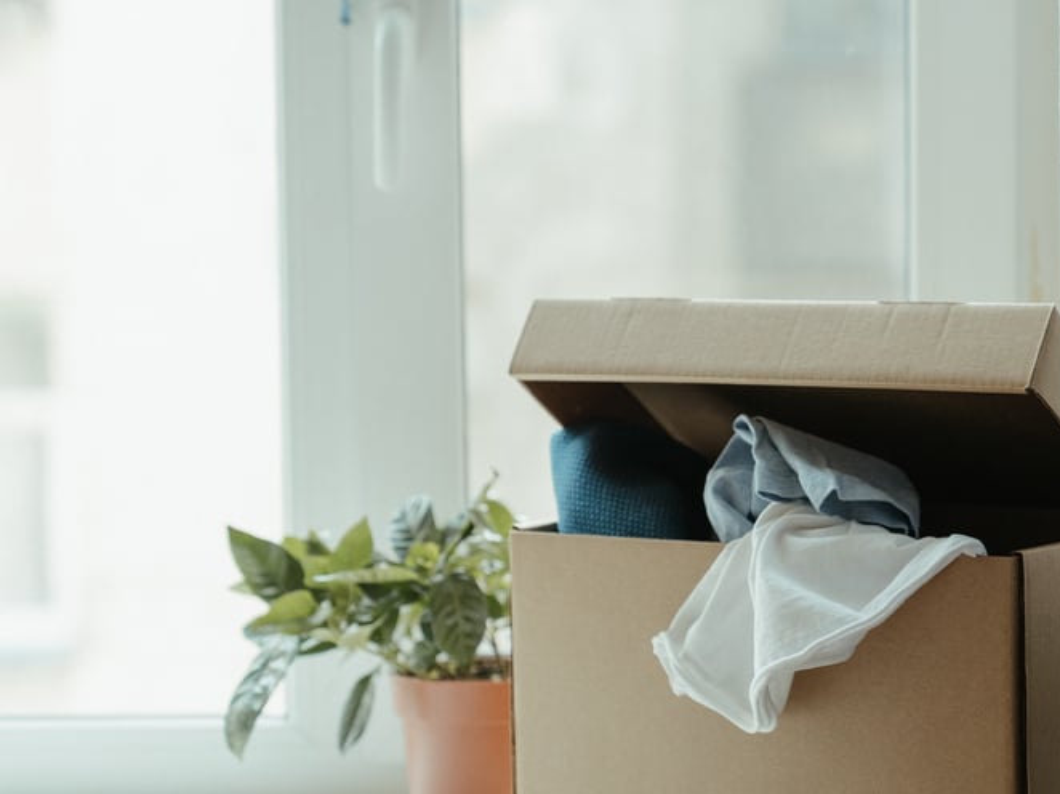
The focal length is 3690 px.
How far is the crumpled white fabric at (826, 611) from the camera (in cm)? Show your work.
Edges: (736, 728), (966, 535)
Actual size ≈ 18.1 cm
Size in pixels = √((966 − 736)² + (728 − 535)²) = 300 px
Depth = focal length × actual size / size in pixels = 3690 × 18.1 / 300 = 222.6 cm
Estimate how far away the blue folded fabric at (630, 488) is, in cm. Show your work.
Edges: (549, 468), (708, 468)
Actual size ≈ 10.0 cm
Size in pixels = 708 − 549 = 159 px
Depth = focal length × actual size / size in pixels = 3690 × 10.0 / 159 = 232.1 cm
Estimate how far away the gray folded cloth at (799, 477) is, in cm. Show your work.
Edges: (702, 496), (917, 491)
Actual size ≈ 13.3 cm
Size in pixels = √((917 − 702)² + (496 − 491)²) = 215 px
Depth = focal length × actual size / size in pixels = 3690 × 13.3 / 215 = 228.3 cm
